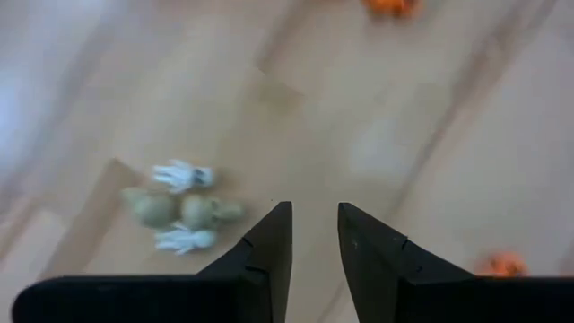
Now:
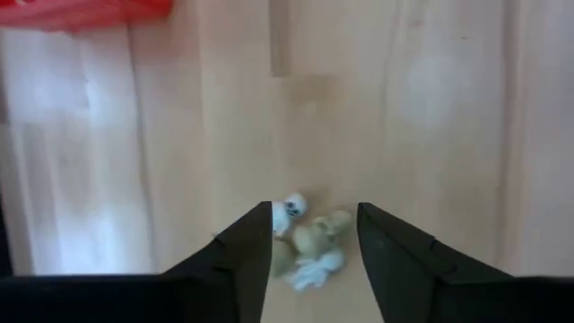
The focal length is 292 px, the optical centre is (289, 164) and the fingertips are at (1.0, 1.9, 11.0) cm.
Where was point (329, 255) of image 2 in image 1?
[205, 232]
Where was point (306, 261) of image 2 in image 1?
[182, 227]
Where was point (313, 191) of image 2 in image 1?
[226, 173]
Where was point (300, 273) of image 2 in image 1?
[170, 234]
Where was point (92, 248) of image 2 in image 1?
out of view
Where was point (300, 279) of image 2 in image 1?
[166, 240]
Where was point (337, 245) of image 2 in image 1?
[216, 227]
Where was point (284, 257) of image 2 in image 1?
[165, 212]
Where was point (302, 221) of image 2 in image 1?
[202, 191]
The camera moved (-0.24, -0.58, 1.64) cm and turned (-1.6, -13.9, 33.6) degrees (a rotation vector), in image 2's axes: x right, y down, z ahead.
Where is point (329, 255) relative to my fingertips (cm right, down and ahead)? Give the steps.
In image 1: (205, 232)
Lens distortion: small
With the camera's turn undone = (205, 232) rotated by (1.6, 13.9, -33.6) degrees = (322, 237)
Parallax in y = 237 − 255 = -18 px
Pixels from centre = 237 − 164 = 73 px
Depth = (focal length × move down − pixels from centre × move ahead) / parallax = (292 × (-0.58) − 73 × 1.64) / (-18) = (-169.36 − 119.72) / (-18) = -289.08 / (-18) = 16.1 cm
Right of the camera = (x − centre x) × depth / focal length = (329 − 289) × 16.1 / 292 = 2.2 cm
Down from the camera = (y − centre y) × depth / focal length = (255 − 164) × 16.1 / 292 = 5.0 cm
Offset = (right, down, depth) − fingertips = (2.2, 5.0, 16.1) − (1.0, 1.9, 11.0) = (1.2, 3.1, 5.1) cm
Is that point where the fingertips would close? no
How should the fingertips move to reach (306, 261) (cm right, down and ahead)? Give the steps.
In image 1: (182, 227)
Lens distortion: small
With the camera's turn undone = (182, 227) rotated by (1.6, 13.9, -33.6) degrees = (301, 243)
Parallax in y = 243 − 261 = -18 px
Pixels from centre = 243 − 164 = 79 px
Depth = (focal length × move down − pixels from centre × move ahead) / parallax = (292 × (-0.58) − 79 × 1.64) / (-18) = (-169.36 − 129.56) / (-18) = -298.92 / (-18) = 16.6 cm
Right of the camera = (x − centre x) × depth / focal length = (306 − 289) × 16.6 / 292 = 1.0 cm
Down from the camera = (y − centre y) × depth / focal length = (261 − 164) × 16.6 / 292 = 5.5 cm
Offset = (right, down, depth) − fingertips = (1.0, 5.5, 16.6) − (1.0, 1.9, 11.0) = (0.0, 3.6, 5.6) cm
Is that point where the fingertips would close? no
